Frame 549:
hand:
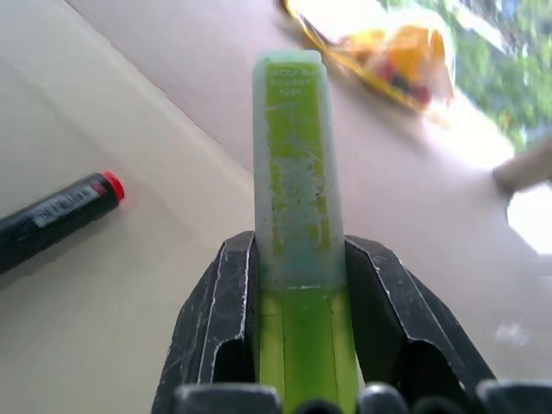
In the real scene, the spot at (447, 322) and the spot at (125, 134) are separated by 19 cm, point to point.
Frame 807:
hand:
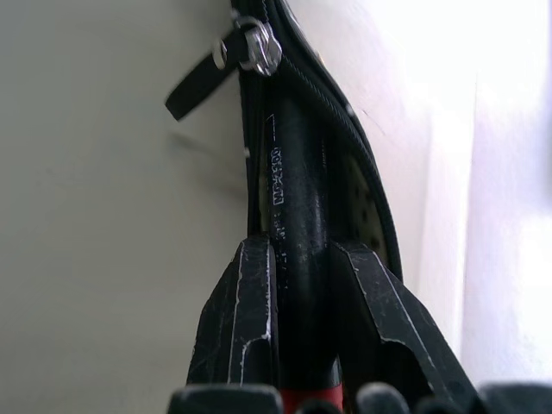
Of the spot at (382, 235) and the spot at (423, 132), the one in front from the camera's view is the spot at (382, 235).
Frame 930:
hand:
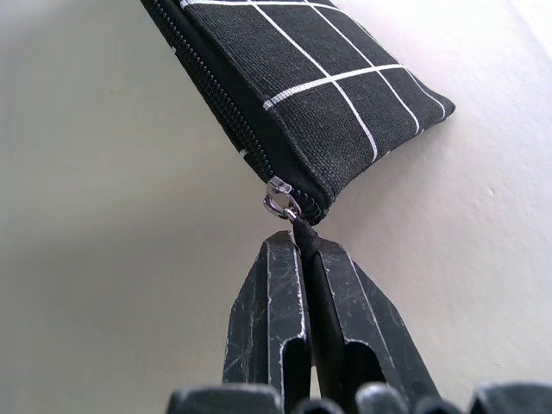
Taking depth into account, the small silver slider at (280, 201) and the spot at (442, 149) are 11 cm apart.
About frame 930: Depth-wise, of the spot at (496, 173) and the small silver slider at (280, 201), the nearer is the small silver slider at (280, 201).
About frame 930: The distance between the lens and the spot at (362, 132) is 11 cm.
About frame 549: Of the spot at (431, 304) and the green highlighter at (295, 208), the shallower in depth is the spot at (431, 304).
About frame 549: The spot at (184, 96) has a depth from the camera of 21 cm.
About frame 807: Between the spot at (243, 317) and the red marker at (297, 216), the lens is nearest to the spot at (243, 317).
